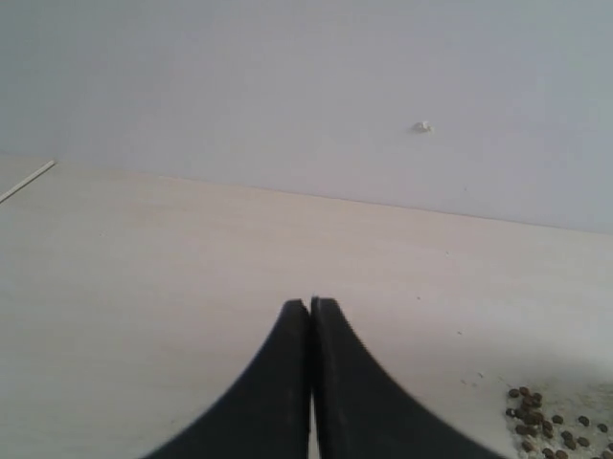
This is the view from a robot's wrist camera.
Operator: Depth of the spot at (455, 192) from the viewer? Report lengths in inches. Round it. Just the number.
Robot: 28
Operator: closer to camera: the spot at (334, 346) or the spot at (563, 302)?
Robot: spot at (334, 346)
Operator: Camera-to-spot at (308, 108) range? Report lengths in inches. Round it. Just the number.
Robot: 25
